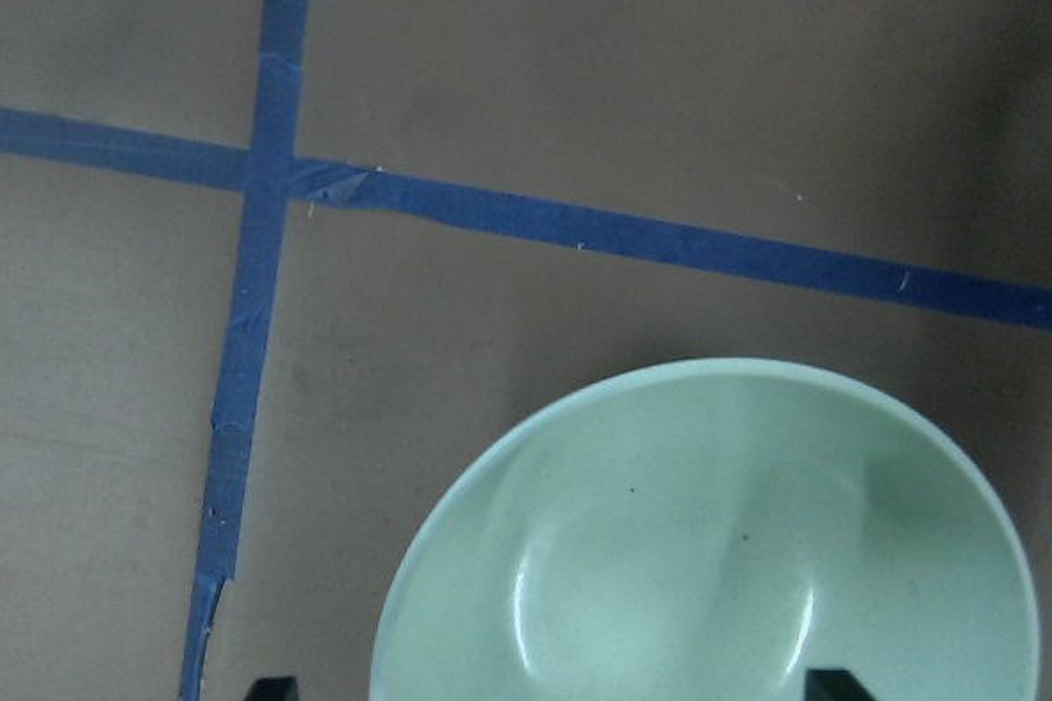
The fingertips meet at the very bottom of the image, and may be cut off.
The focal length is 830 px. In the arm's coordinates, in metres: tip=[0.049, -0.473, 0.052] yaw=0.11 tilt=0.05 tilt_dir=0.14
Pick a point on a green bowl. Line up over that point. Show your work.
Green bowl: at (617, 598)
Spot straight below the gripper: (520, 596)
Offset right in the picture ≈ 0.026 m
Offset up in the picture ≈ -0.003 m
Picture right, in the arm's axes = (cos(yaw), sin(yaw)) = (cos(0.11), sin(0.11)) = (0.994, 0.110)
Picture up, in the arm's axes = (-sin(yaw), cos(yaw)) = (-0.110, 0.994)
Move = offset right × picture right + offset up × picture up = 0.026 × (0.994, 0.110) + (-0.003) × (-0.110, 0.994) = (0.026, 0.000) m
Target = tip + move = (0.049, -0.473) + (0.026, 0.000) = (0.075, -0.473) m
Distance to move = √(0.026² + 0.000²) = 0.026 m
Lined up before moving (within 0.02 m)? 0.026 ≥ 0.02, so no
